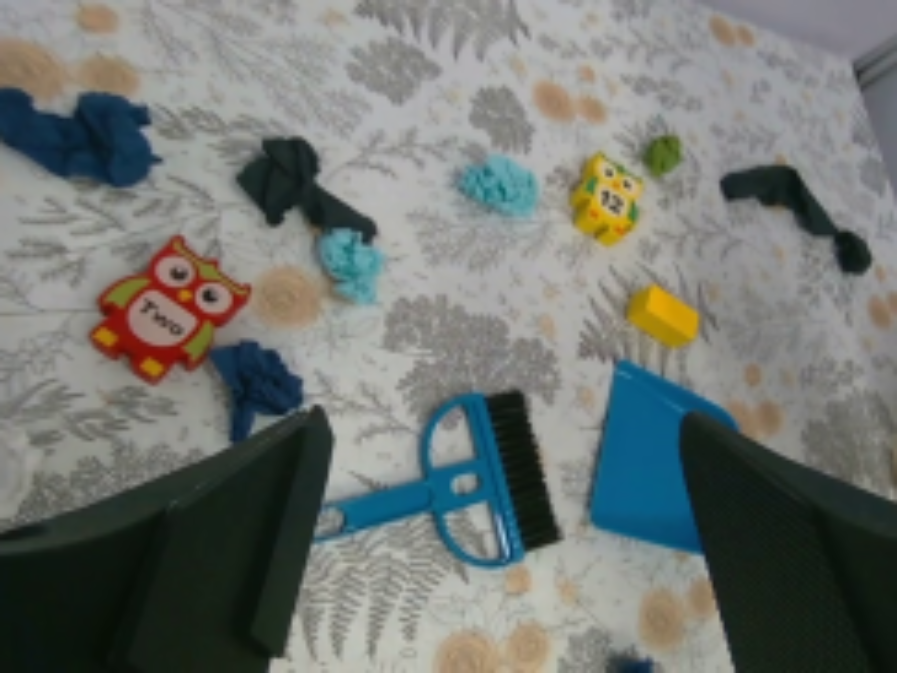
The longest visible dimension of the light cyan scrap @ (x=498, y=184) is 61 mm.
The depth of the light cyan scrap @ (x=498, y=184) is 434 mm.
